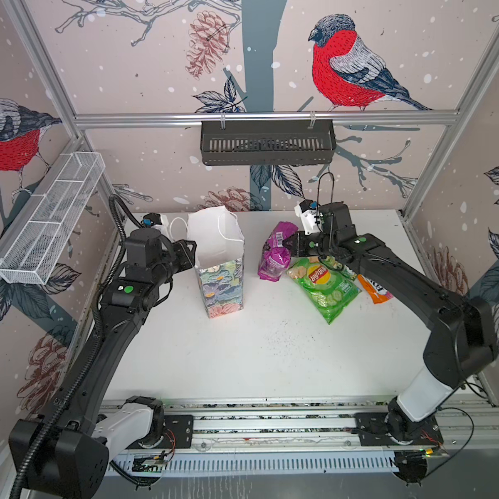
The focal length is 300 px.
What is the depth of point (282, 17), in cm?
78.0
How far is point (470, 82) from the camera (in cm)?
86.6
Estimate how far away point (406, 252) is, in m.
1.122
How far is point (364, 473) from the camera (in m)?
0.698
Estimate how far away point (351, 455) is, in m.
0.718
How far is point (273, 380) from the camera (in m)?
0.829
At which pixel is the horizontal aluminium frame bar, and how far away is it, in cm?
(80, 116), 94.6 cm
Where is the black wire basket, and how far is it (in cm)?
(240, 142), 108.0 cm
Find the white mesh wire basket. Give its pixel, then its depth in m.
(31, 257), 0.715 m
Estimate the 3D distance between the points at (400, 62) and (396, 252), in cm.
61.6
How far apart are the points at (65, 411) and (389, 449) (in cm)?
72.2
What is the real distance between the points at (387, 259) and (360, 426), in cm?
45.6
